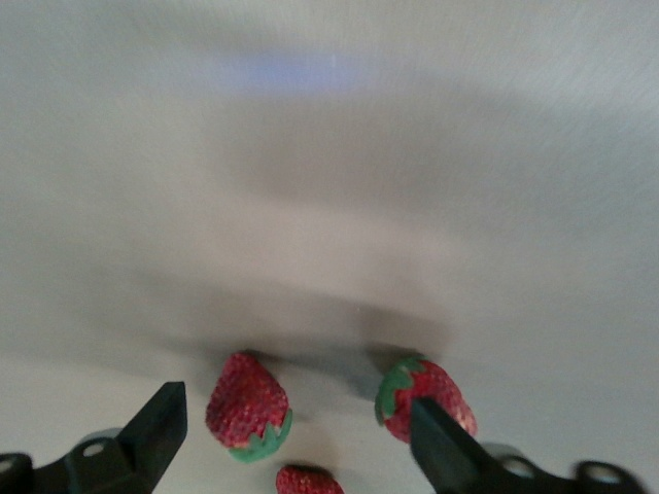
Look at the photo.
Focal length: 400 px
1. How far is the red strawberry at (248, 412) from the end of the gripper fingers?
31 millimeters
